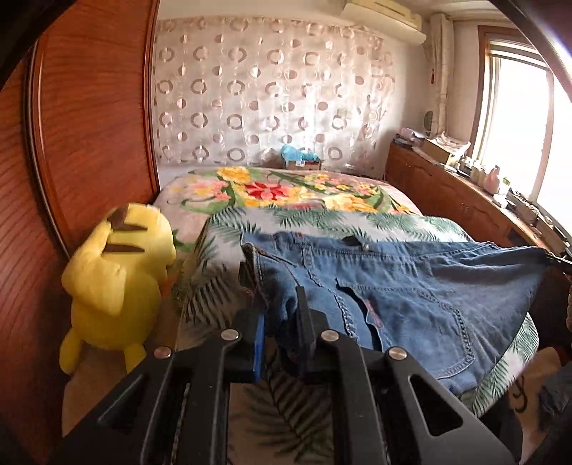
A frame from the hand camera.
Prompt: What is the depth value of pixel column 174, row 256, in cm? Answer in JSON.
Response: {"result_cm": 56.1}

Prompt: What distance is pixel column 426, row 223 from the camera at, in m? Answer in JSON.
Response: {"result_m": 0.476}

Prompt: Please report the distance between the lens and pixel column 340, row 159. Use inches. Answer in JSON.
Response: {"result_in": 77.1}

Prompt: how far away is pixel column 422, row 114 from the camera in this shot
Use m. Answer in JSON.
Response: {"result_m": 1.712}

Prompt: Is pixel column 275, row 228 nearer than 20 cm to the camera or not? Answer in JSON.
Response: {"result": false}

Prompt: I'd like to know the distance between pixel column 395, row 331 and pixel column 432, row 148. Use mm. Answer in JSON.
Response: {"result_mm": 1921}

